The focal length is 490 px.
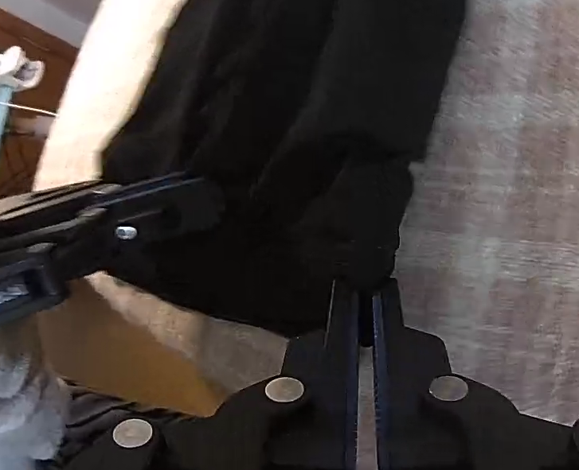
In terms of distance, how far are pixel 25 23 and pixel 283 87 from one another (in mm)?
1695

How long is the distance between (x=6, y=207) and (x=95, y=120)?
19.3 centimetres

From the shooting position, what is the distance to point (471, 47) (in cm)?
14.1

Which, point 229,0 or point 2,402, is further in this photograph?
point 229,0

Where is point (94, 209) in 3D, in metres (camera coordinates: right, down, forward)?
(-0.068, -0.007, 0.160)

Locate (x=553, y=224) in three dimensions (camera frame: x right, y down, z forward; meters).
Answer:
(0.067, -0.001, 0.112)

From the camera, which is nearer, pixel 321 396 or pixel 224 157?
pixel 321 396

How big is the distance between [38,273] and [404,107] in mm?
119

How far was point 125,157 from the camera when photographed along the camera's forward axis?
24.3 centimetres

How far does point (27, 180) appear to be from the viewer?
3.085ft

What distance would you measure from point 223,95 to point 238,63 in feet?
0.050

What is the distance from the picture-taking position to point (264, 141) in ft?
0.621

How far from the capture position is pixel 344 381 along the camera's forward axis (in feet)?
0.288

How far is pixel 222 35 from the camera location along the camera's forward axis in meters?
0.213

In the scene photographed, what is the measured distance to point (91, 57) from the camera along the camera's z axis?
0.459 metres

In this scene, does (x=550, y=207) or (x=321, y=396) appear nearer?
(x=321, y=396)

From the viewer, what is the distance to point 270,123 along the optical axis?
18.8cm
